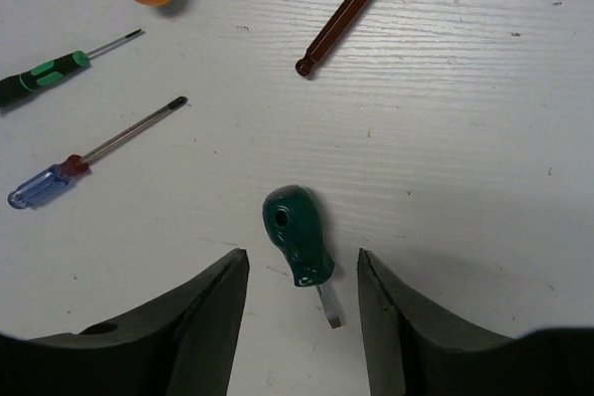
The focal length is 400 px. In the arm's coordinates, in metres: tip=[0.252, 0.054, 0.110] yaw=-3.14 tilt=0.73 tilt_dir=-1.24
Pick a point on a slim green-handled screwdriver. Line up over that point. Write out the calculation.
Slim green-handled screwdriver: pixel (15, 88)
Spot straight below the gripper: (353, 211)
Error right in the picture ≈ -0.244 m
Error up in the picture ≈ 0.076 m
Picture right, in the arm's axes = (cos(yaw), sin(yaw)) = (cos(-3.14), sin(-3.14)) = (-1.000, -0.002)
Picture up, in the arm's axes = (-sin(yaw), cos(yaw)) = (0.002, -1.000)
Move = error right * picture right + error up * picture up = -0.244 * (-1.000, -0.002) + 0.076 * (0.002, -1.000) = (0.244, -0.076) m
New position = tip + move = (0.252, 0.054) + (0.244, -0.076) = (0.496, -0.022) m
Distance to move = sqrt(0.244^2 + (-0.076)^2) = 0.256 m
Lined up before moving (within 0.02 m)? 0.256 >= 0.02, so no
